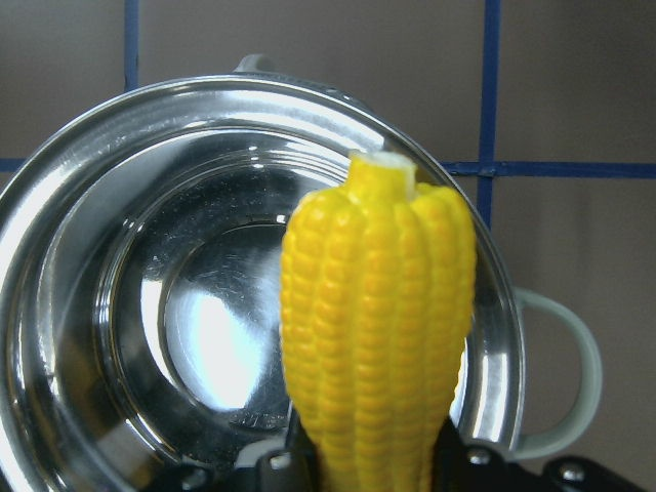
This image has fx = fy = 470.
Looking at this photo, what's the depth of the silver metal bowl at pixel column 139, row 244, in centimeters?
25.3 cm.
